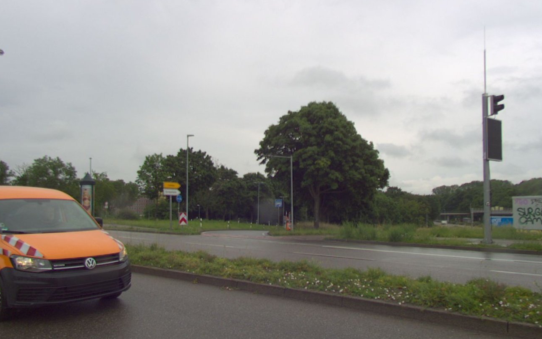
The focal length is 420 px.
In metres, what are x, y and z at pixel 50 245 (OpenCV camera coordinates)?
(-3.60, 1.20, 6.69)

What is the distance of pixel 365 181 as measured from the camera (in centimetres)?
3768

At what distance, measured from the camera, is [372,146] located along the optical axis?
40354 mm

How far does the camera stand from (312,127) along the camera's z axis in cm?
3864

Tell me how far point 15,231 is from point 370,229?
17.6 metres

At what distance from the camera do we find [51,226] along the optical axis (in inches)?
294

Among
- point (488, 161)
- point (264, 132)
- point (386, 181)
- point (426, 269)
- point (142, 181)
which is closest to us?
point (426, 269)

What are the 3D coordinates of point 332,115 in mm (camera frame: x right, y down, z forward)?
(5944, -5037, 41294)

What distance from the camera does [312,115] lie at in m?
38.9

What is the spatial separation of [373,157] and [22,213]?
1310 inches

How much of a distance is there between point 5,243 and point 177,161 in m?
71.4

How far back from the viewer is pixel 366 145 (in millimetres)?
39988

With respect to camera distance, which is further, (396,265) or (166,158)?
(166,158)

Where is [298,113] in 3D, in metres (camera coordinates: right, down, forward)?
(2.71, -5.38, 41.99)

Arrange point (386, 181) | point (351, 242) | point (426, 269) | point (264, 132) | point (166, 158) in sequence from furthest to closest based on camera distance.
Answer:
point (166, 158)
point (264, 132)
point (386, 181)
point (351, 242)
point (426, 269)

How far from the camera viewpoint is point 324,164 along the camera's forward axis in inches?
1413

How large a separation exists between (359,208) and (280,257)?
36.6 meters

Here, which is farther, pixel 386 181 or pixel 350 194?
pixel 350 194

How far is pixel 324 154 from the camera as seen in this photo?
1449 inches

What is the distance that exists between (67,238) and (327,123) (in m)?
32.2

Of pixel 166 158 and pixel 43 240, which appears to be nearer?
pixel 43 240

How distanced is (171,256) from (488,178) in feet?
46.0

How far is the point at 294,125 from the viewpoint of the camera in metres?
38.0
